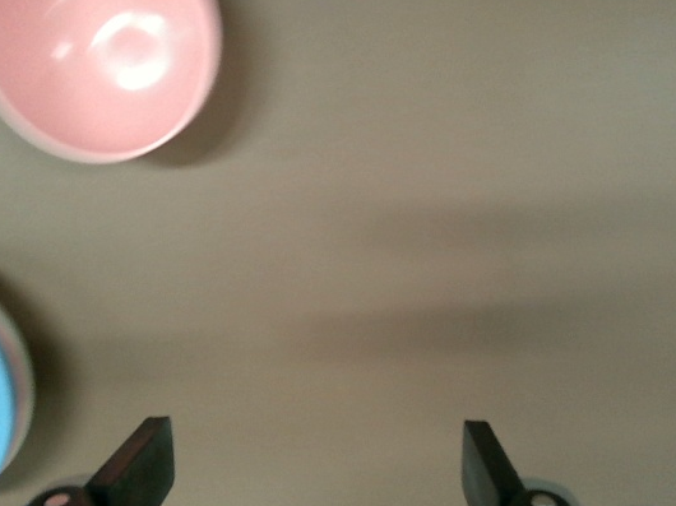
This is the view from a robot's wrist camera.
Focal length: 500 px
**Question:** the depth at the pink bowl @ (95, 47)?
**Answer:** 0.330 metres.

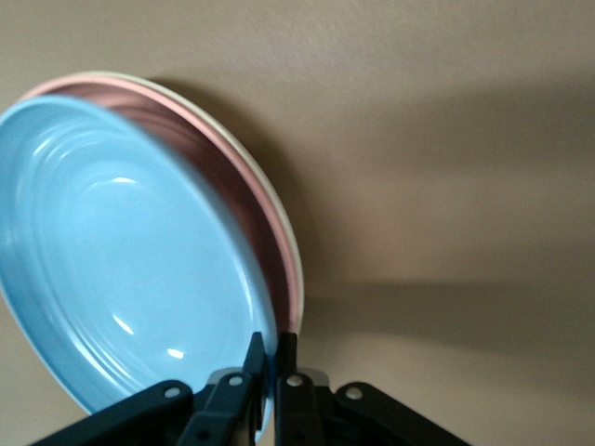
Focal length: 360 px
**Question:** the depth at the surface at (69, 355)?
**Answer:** 0.230 metres.

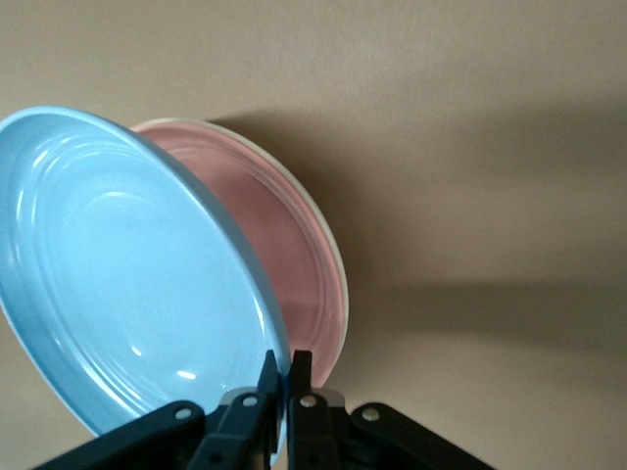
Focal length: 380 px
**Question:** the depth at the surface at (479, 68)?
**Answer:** 0.169 metres.

